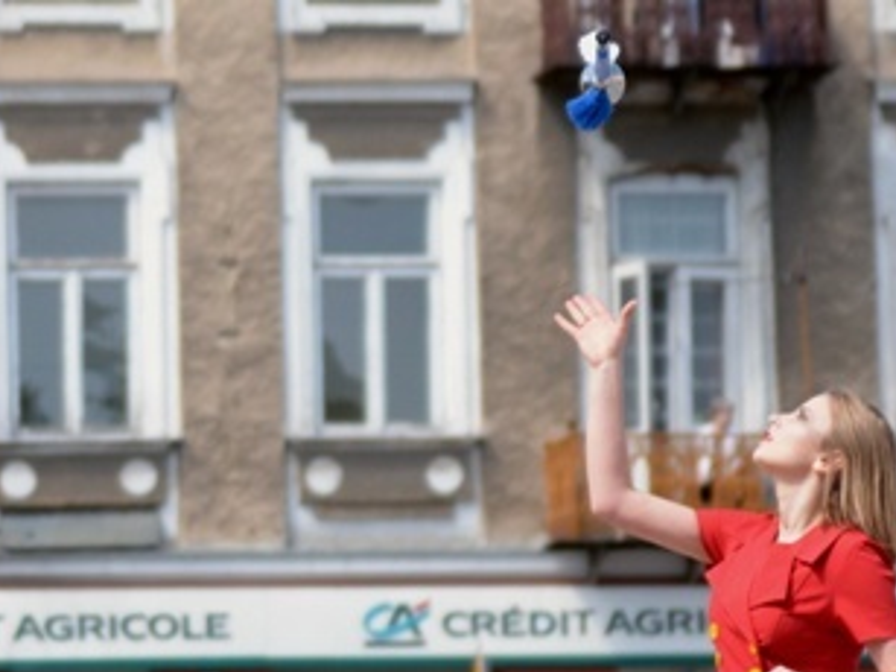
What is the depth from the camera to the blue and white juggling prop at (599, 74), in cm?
1074.2
